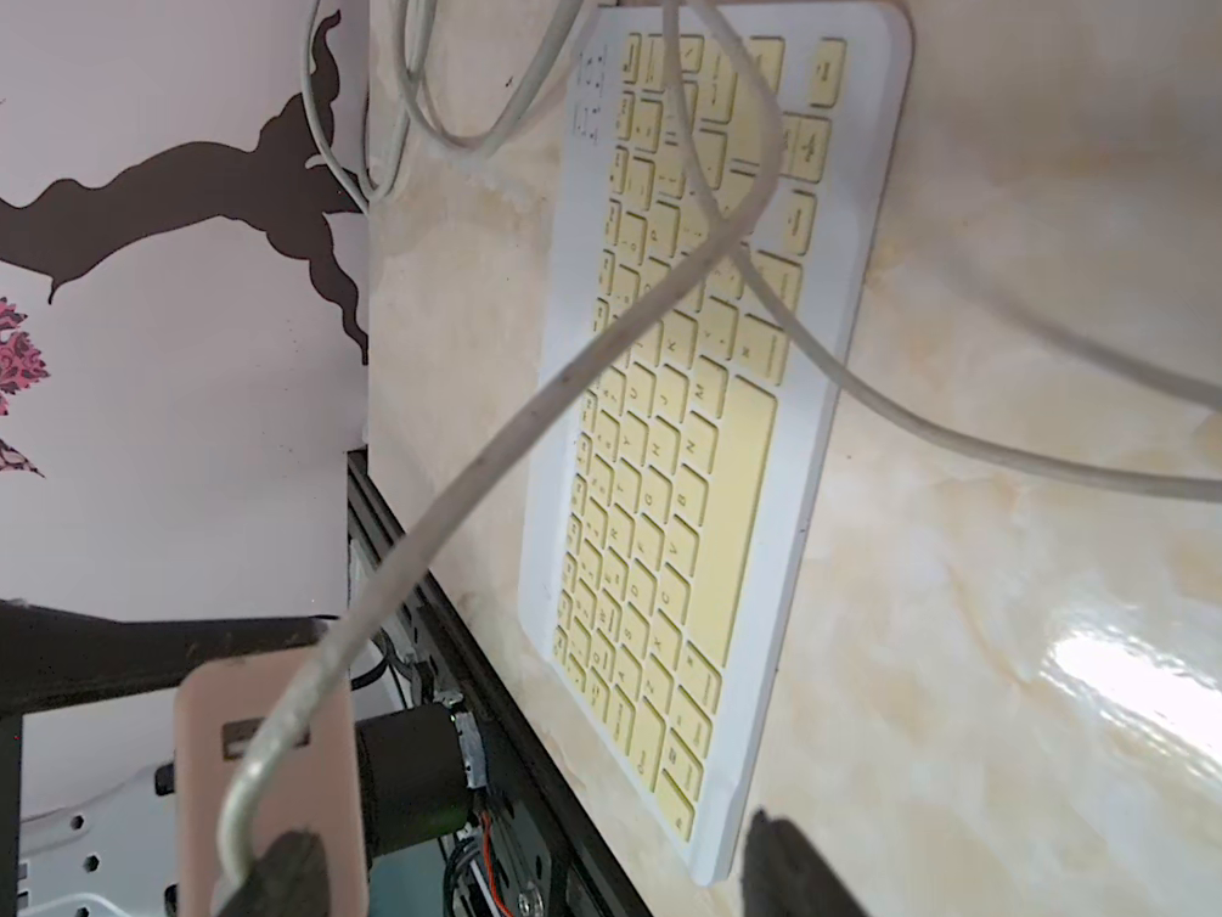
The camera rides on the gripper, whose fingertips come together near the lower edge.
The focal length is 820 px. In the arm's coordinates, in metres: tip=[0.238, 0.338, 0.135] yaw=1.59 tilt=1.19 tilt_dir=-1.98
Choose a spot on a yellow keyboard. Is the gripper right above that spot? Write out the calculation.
Yellow keyboard: pixel (671, 488)
Where the gripper would land: (1161, 702)
Error right in the picture ≈ -0.142 m
Error up in the picture ≈ 0.015 m
Picture right, in the arm's axes = (cos(yaw), sin(yaw)) = (cos(1.59), sin(1.59)) = (-0.019, 1.000)
Picture up, in the arm's axes = (-sin(yaw), cos(yaw)) = (-1.000, -0.019)
Move = error right × picture right + error up × picture up = -0.142 × (-0.019, 1.000) + 0.015 × (-1.000, -0.019) = (-0.012, -0.142) m
Goal = tip + move = (0.238, 0.338) + (-0.012, -0.142) = (0.226, 0.196) m
Distance to move = √((-0.012)² + (-0.142)²) = 0.143 m
Lined up (within 0.02 m)? 0.143 ≥ 0.02, so no
